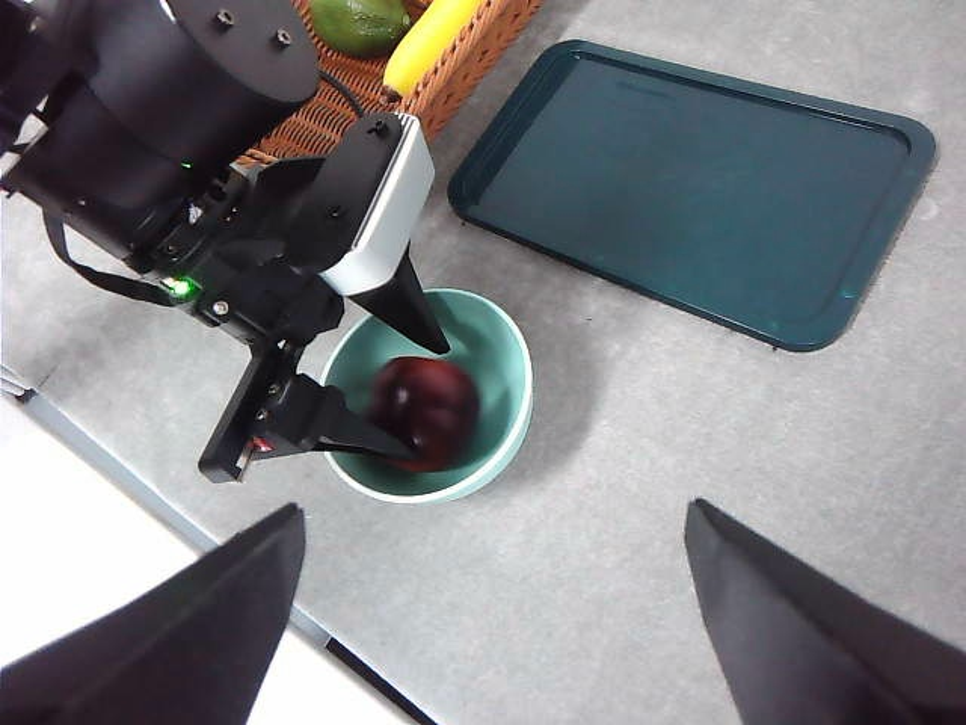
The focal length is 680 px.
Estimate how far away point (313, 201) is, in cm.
25.3
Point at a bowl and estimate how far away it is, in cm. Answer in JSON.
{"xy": [507, 364], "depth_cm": 36.7}
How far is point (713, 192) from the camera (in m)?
0.414
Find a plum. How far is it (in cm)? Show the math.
Location: (427, 410)
Opposite edges: (414, 470), (429, 358)
Size in the image = √((429 - 414)² + (470 - 358)²) = 113 px
Actual size ≈ 5.9 cm
Distance = focal length · actual size / size in the image = 680 · 5.9 / 113 = 35.5 cm
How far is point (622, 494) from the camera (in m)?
0.355
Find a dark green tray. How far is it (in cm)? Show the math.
Location: (695, 183)
Opposite edges: (507, 101), (888, 250)
Size in the image = √((888 - 507)² + (250 - 101)²) = 409 px
Actual size ≈ 26.8 cm
Distance = focal length · actual size / size in the image = 680 · 26.8 / 409 = 44.6 cm
